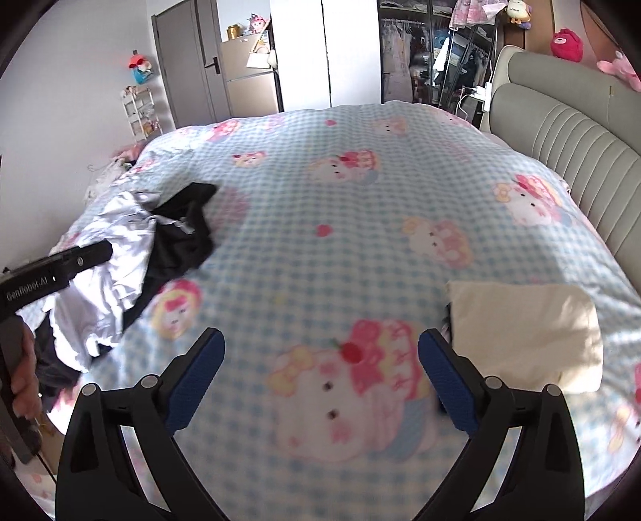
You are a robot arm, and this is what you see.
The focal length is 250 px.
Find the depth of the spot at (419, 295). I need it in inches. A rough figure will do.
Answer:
14
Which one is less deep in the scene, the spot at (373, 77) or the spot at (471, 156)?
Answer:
spot at (471, 156)
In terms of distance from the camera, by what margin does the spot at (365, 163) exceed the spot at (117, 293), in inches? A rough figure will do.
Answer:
13
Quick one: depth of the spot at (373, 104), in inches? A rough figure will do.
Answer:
36
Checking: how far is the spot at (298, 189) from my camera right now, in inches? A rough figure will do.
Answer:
23
